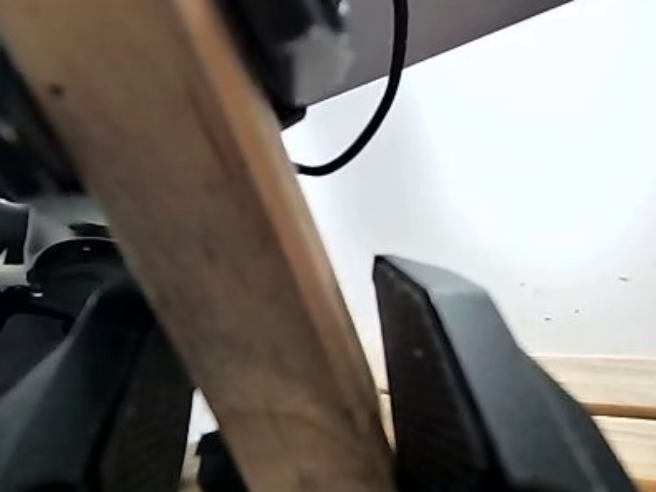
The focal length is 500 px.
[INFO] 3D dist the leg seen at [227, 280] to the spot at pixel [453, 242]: 40.6 cm.
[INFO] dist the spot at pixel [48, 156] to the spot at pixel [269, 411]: 4.7 cm.
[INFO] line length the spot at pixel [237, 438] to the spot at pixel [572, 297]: 34.3 cm.
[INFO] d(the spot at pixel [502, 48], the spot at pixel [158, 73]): 76.7 cm.
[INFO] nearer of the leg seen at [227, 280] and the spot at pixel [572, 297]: The leg seen at [227, 280].
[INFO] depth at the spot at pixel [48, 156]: 6.3 cm.
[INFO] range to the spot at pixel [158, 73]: 5.9 cm.
